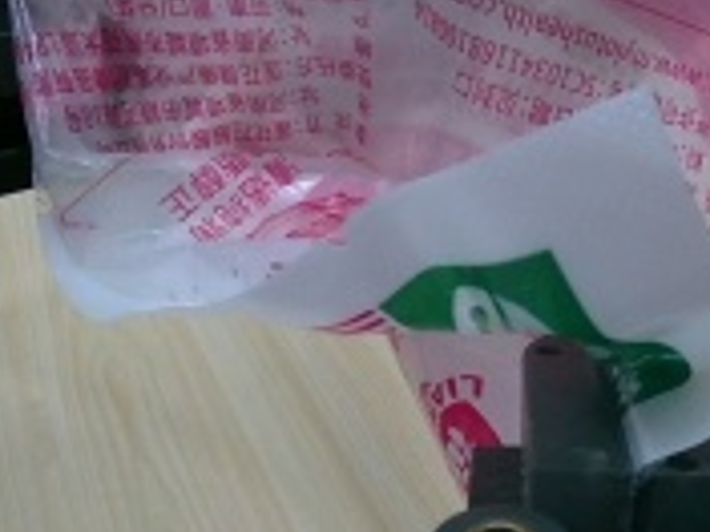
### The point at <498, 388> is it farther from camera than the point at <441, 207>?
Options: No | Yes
Yes

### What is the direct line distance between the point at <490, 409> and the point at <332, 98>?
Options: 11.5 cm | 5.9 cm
5.9 cm

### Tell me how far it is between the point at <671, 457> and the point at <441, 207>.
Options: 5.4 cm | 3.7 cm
3.7 cm

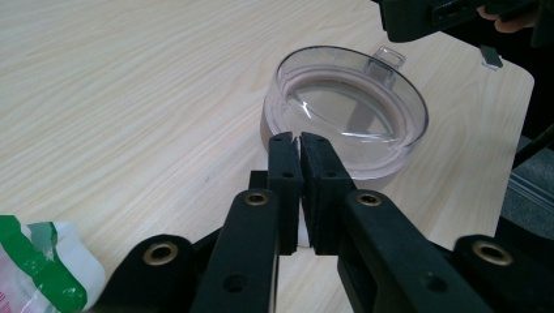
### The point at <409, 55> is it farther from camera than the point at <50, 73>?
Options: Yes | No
Yes

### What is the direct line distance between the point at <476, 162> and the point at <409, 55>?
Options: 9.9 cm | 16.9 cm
16.9 cm

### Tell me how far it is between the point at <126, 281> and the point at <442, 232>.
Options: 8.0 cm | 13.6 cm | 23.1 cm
23.1 cm

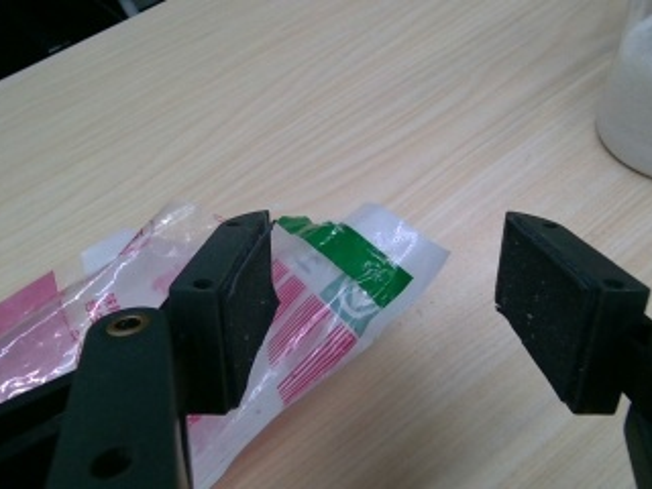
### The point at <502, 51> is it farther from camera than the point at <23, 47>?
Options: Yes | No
No

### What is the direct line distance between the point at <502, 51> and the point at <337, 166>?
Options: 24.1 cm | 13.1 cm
13.1 cm

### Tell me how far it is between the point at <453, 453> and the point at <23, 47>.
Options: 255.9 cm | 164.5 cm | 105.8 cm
164.5 cm

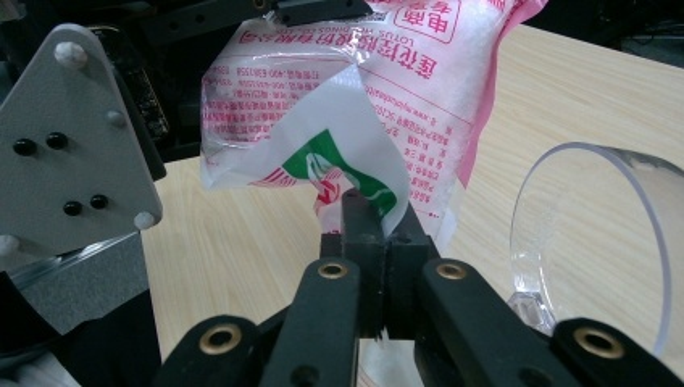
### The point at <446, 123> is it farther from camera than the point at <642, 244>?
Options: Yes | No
No

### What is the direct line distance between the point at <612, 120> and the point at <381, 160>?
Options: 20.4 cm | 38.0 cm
38.0 cm

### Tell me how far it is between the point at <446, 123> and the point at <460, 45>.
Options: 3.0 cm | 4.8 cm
3.0 cm

